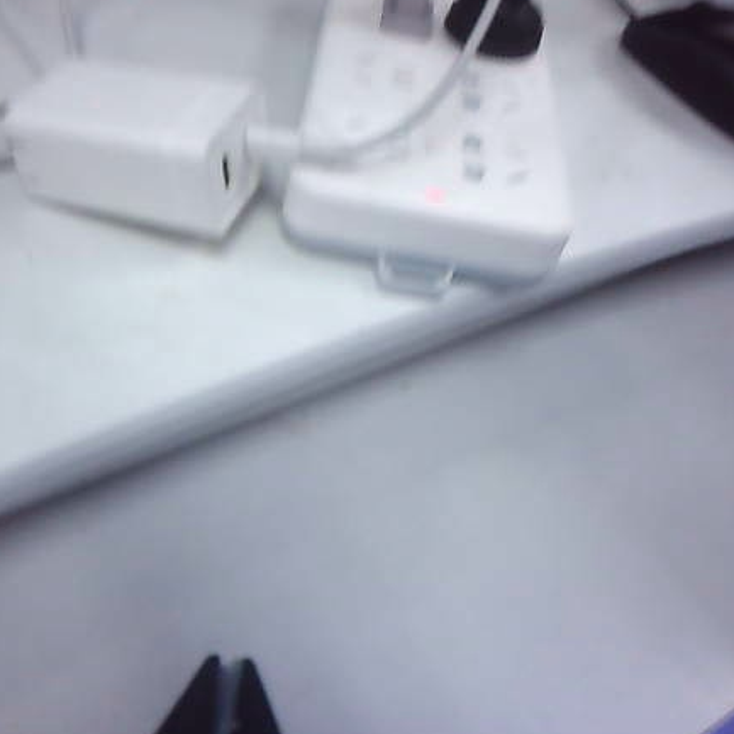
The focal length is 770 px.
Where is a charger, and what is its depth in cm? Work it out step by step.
Position in the image: (138, 144)
Opposite edges: (2, 115), (258, 166)
Size in the image = √((258 − 2)² + (166 − 115)²) = 261 px
True size ≈ 7.6 cm
Distance = focal length × true size / size in the image = 770 × 7.6 / 261 = 22.4 cm
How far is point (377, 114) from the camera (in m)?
0.246
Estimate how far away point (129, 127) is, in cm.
21.7
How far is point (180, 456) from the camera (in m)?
0.244
